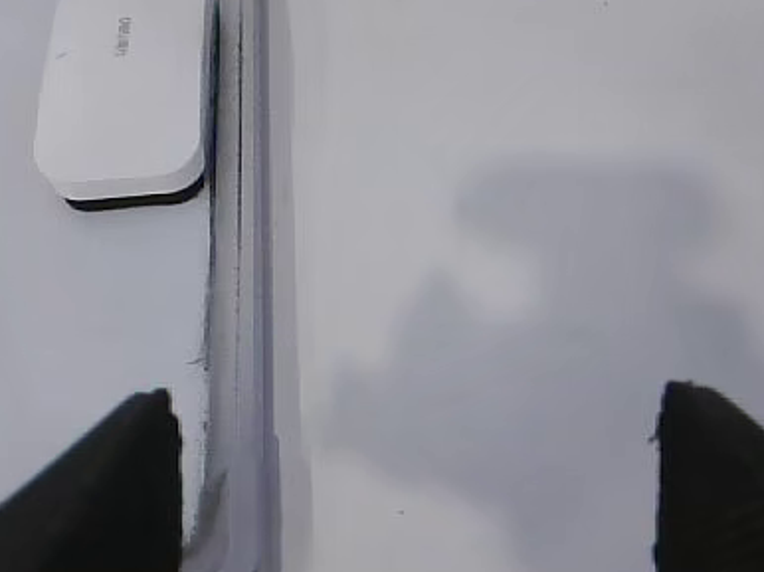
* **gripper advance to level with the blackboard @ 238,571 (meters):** 0.13
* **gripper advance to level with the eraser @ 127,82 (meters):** 0.27
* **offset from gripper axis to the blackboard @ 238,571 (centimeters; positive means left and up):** 5, -13
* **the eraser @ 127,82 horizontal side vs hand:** left
